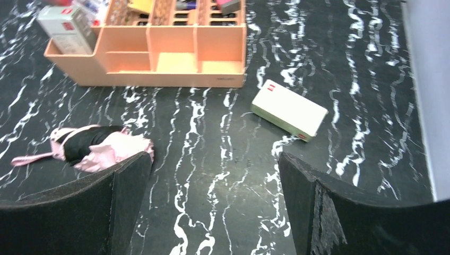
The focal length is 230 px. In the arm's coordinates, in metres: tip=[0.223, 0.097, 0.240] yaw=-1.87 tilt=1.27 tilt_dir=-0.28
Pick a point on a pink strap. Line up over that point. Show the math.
Pink strap: pixel (22, 160)
Spot straight below the gripper: (227, 198)
Error right in the image: about -0.354 m
Error up in the image: about 0.068 m
Image right, in the arm's axes = (cos(yaw), sin(yaw)) = (cos(-1.87), sin(-1.87)) = (-0.295, -0.956)
Image up, in the arm's axes = (-sin(yaw), cos(yaw)) = (0.956, -0.295)
Move = error right * image right + error up * image up = -0.354 * (-0.295, -0.956) + 0.068 * (0.956, -0.295) = (0.169, 0.318) m
New position = tip + move = (0.223, 0.097) + (0.169, 0.318) = (0.392, 0.415) m
Distance to move = sqrt(0.169^2 + 0.318^2) = 0.360 m
Lined up before moving (within 0.02 m)? 0.360 >= 0.02, so no
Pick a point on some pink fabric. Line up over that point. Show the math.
Pink fabric: pixel (121, 145)
Spot straight below the gripper: (227, 198)
Error right in the image: about -0.155 m
Error up in the image: about 0.072 m
Image right, in the arm's axes = (cos(yaw), sin(yaw)) = (cos(-1.87), sin(-1.87)) = (-0.295, -0.956)
Image up, in the arm's axes = (-sin(yaw), cos(yaw)) = (0.956, -0.295)
Move = error right * image right + error up * image up = -0.155 * (-0.295, -0.956) + 0.072 * (0.956, -0.295) = (0.115, 0.127) m
New position = tip + move = (0.223, 0.097) + (0.115, 0.127) = (0.338, 0.224) m
Distance to move = sqrt(0.115^2 + 0.127^2) = 0.171 m
Lined up before moving (within 0.02 m)? 0.171 >= 0.02, so no
